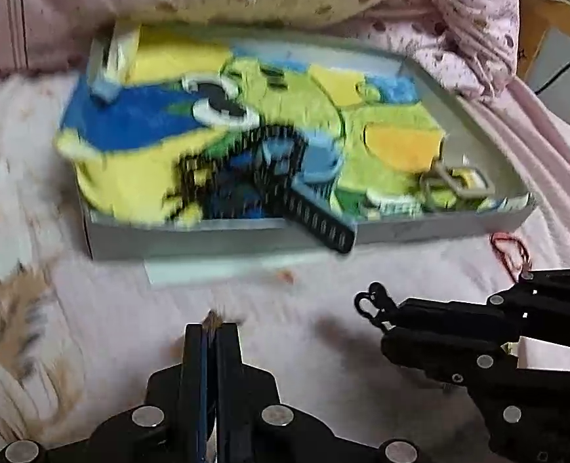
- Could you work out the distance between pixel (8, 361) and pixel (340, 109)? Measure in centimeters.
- roughly 33.2 centimeters
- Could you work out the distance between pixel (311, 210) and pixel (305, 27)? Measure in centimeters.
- roughly 29.4 centimeters
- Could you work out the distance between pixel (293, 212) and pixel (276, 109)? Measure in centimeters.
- roughly 16.8 centimeters
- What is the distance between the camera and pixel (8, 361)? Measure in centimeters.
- I'd estimate 13.7 centimeters.
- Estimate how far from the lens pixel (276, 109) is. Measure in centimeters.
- Maybe 33.4 centimeters.
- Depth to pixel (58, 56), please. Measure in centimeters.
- Estimated at 28.5 centimeters.
